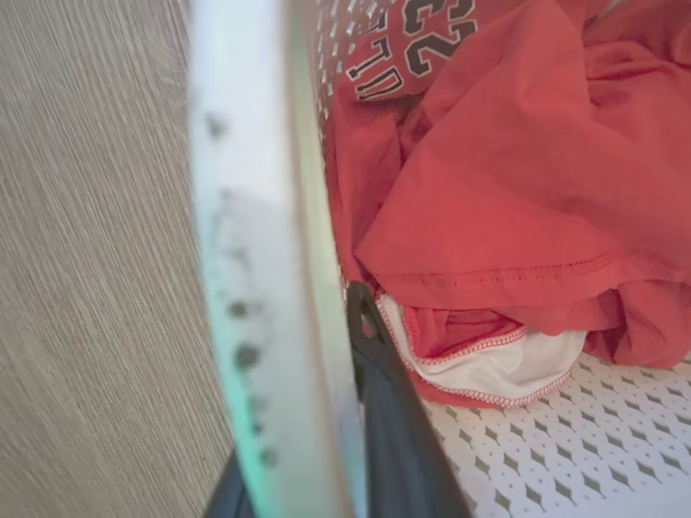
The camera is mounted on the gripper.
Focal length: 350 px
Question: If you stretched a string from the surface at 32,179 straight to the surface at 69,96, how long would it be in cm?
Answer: 5 cm.

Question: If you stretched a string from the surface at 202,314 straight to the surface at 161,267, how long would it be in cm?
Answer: 4 cm.

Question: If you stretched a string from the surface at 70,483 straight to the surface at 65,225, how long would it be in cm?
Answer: 19 cm.

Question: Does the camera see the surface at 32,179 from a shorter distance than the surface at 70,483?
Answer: Yep.

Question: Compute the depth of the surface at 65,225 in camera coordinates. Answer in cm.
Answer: 20 cm.

